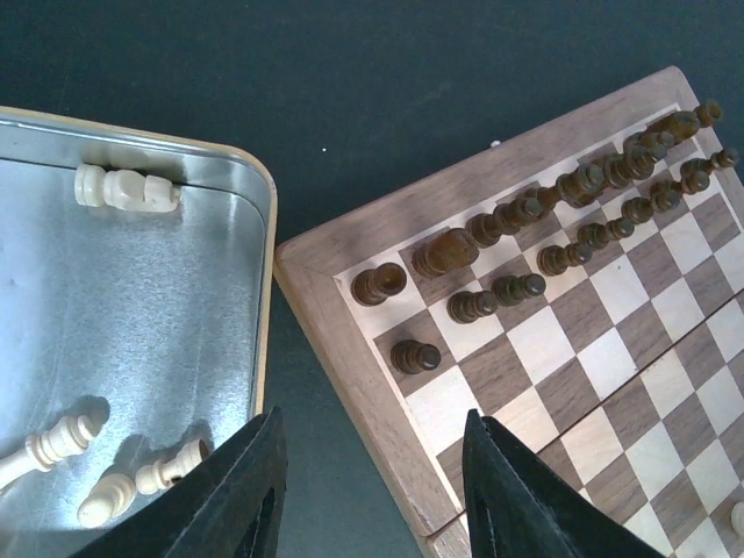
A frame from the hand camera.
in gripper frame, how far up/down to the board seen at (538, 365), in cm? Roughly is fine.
6 cm down
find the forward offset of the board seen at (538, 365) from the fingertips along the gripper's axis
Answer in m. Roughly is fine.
0.12 m
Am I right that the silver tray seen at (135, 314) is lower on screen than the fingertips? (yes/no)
no
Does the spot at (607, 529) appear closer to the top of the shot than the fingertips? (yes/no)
no
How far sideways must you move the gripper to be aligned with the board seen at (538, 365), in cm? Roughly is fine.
8 cm to the right
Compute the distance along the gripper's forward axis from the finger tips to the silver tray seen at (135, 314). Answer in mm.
97 mm
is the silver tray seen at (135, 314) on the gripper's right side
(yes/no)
no
